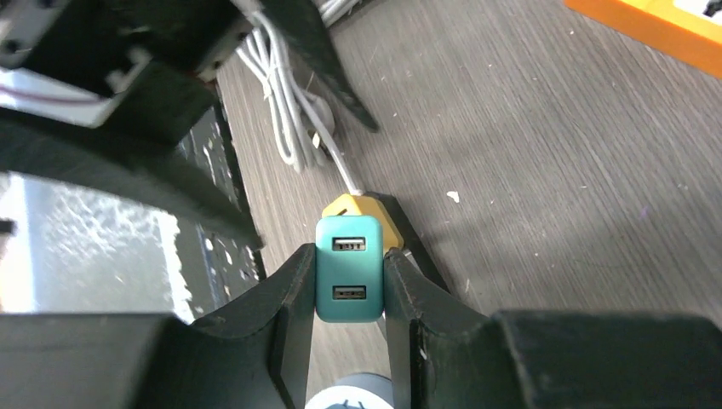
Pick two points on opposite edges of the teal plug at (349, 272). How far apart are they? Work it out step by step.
Real span ≈ 3.9 cm
Endpoints: (349, 216), (349, 322)
Span in the image = 322 - 216 = 106 px
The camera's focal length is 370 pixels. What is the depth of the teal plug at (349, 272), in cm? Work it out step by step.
Distance = focal length · real span / span in the image = 370 · 3.9 / 106 = 13.6 cm
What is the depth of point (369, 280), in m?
0.134
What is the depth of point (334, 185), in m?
0.322
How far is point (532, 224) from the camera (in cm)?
24.3
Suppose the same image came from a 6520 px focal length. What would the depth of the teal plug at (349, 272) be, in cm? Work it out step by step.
Distance = focal length · real span / span in the image = 6520 · 3.9 / 106 = 239.9 cm
